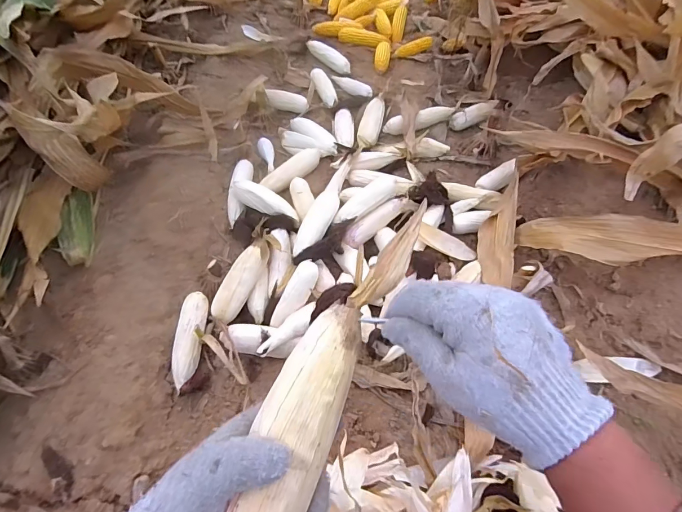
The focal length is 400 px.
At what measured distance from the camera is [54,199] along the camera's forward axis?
100.4cm

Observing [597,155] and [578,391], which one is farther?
[597,155]

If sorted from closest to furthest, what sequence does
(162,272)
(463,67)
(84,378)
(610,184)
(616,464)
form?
(616,464) → (84,378) → (162,272) → (610,184) → (463,67)

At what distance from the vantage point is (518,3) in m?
1.266

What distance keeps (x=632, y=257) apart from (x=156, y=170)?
1.135m

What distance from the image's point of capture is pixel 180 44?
52.69 inches

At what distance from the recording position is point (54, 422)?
74.3 centimetres

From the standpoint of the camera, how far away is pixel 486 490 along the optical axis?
676mm

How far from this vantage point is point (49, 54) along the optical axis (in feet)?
3.505

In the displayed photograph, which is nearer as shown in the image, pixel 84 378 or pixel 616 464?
pixel 616 464

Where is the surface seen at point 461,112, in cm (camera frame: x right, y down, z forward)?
(36.8, -43.6, 121.3)

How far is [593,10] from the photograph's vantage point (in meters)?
1.044

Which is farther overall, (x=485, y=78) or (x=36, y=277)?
(x=485, y=78)

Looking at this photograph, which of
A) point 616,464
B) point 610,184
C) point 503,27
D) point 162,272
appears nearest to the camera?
point 616,464

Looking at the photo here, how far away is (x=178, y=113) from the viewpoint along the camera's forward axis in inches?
46.88

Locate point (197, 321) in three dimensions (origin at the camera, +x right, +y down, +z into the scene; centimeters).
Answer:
(-30.2, 13.7, 84.0)

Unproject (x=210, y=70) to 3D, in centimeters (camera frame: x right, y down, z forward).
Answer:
(-44.1, -62.7, 134.8)

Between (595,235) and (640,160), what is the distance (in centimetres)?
16.3

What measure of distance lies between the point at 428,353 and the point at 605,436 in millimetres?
112

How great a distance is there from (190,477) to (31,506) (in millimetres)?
659

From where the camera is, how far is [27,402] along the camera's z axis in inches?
31.29

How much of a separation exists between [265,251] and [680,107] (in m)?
1.095

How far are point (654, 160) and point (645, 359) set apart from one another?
39.1 cm
